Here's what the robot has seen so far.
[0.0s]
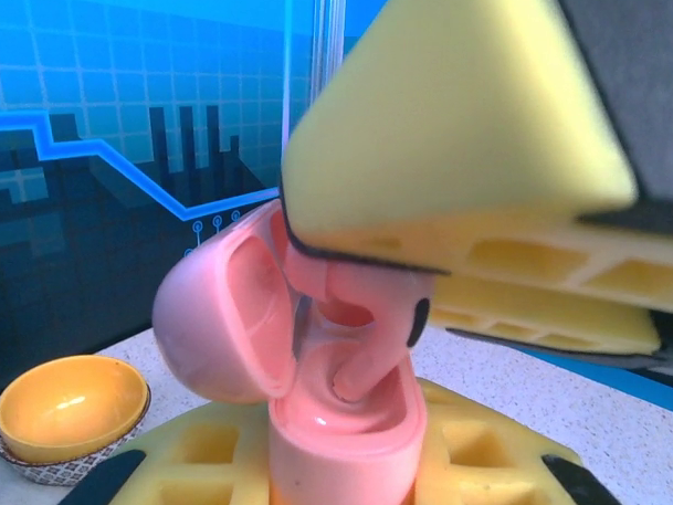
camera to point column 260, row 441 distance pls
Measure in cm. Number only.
6.6
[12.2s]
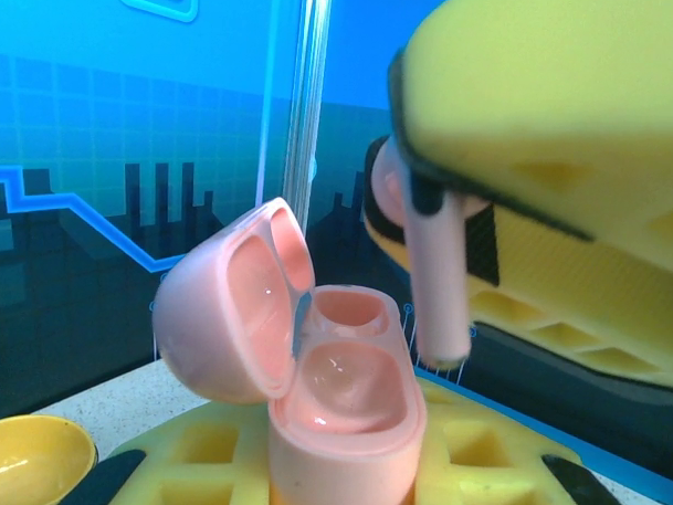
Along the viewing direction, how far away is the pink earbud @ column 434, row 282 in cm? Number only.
4.6
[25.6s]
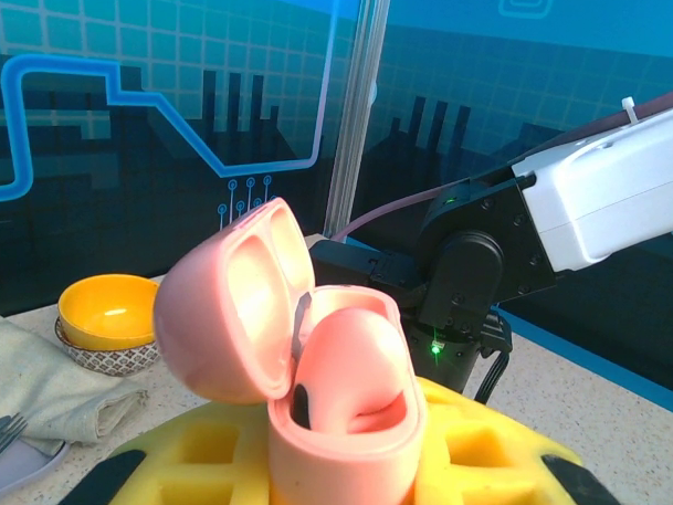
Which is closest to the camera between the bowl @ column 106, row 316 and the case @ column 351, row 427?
case
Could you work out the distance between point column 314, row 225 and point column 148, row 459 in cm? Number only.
83.3
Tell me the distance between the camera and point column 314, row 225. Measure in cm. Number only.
89.4
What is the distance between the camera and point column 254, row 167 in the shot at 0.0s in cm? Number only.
69.2
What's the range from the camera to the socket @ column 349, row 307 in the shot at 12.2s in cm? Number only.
9.7
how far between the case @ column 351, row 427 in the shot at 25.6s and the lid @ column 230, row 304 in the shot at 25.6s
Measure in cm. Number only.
2.6
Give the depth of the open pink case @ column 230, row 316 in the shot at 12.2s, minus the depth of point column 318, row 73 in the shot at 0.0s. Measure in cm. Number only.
-66.8
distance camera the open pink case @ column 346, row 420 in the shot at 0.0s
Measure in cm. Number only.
6.0
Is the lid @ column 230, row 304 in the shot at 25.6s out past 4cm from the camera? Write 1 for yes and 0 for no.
1
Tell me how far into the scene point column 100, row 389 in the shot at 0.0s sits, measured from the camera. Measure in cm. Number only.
41.4
